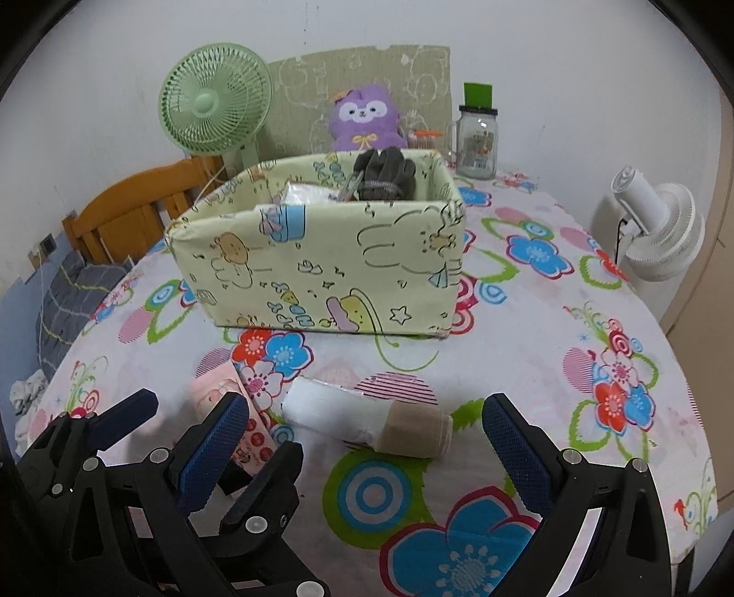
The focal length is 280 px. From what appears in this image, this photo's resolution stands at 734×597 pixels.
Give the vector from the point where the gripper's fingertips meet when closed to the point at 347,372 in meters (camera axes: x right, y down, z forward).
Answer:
(-0.013, 0.001, 0.052)

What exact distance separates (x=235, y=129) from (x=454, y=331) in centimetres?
45.3

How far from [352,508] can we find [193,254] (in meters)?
0.179

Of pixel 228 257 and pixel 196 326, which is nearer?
pixel 228 257

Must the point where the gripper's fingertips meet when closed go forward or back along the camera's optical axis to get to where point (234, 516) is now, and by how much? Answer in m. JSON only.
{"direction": "back", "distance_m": 0.066}

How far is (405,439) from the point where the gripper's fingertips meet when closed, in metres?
0.032

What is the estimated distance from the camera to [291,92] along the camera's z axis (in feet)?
1.530

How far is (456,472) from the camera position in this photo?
0.126 metres

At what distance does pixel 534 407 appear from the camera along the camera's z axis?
145 mm

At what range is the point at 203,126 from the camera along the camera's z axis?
332 mm

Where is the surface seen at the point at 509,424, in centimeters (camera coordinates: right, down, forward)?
(5.1, 3.8, 8.4)

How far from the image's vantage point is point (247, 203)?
24.6 centimetres

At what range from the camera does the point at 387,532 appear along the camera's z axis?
0.107 metres

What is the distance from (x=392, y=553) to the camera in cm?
9.9

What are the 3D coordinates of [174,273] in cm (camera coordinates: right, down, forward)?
(-25.0, -5.3, 30.7)

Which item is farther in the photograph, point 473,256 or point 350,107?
point 350,107

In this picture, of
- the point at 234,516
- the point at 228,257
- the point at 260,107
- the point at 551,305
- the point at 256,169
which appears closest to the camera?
the point at 234,516

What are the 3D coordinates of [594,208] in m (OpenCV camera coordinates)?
(0.633, -0.292, 0.547)

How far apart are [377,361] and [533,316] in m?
0.131

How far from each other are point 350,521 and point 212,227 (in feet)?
0.585

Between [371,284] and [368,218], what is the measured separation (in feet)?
0.142

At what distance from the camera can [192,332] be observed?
0.223m

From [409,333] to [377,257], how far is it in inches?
2.47

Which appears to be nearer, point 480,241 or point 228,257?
point 228,257

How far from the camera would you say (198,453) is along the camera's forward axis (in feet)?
0.222

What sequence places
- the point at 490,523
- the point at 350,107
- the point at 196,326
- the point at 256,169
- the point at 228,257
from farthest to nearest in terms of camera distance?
the point at 350,107 → the point at 256,169 → the point at 196,326 → the point at 228,257 → the point at 490,523

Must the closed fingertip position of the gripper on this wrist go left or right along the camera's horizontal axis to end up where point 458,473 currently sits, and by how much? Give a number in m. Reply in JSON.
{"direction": "right", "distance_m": 0.048}
